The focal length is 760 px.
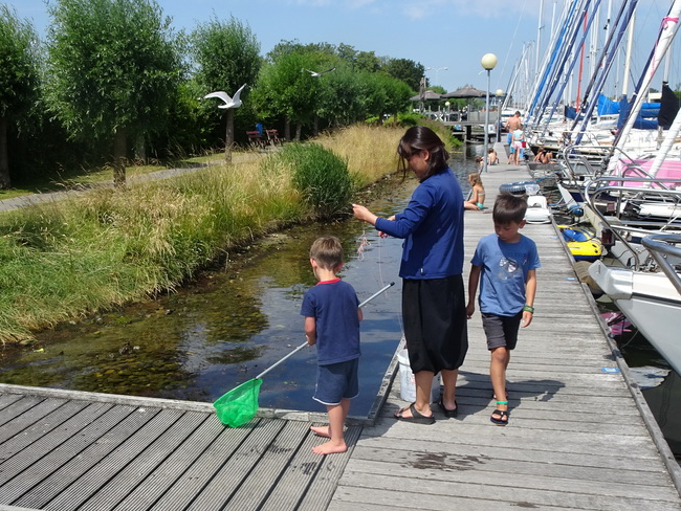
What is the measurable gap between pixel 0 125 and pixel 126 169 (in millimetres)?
7262

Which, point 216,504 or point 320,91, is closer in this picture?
point 216,504

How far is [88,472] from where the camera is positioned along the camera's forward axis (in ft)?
14.0

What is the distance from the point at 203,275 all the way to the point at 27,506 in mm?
9272

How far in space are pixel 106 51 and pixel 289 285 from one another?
7.67m

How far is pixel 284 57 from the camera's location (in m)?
37.0

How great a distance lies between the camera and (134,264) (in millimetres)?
11653

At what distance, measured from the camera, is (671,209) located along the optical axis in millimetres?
10794

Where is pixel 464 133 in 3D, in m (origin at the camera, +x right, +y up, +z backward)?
(8.74, 8.66, -55.85)

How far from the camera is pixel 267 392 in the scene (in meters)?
7.59

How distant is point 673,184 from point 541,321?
177 inches

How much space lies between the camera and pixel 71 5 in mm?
16771

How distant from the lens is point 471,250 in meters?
12.0

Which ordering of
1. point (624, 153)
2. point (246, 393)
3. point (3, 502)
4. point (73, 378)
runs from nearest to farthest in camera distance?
point (3, 502) → point (246, 393) → point (73, 378) → point (624, 153)

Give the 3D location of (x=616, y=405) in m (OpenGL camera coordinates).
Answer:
(1.86, -1.03, -5.33)

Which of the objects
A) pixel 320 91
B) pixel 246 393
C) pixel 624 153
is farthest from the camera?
pixel 320 91

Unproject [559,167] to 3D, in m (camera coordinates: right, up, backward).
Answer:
(5.74, 2.31, -20.86)

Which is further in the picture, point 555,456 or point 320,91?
point 320,91

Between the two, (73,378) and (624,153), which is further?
(624,153)

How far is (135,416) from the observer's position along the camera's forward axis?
5.13 metres

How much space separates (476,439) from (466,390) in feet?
3.12

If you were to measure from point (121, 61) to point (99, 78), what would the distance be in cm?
62

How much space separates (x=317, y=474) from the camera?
13.8ft
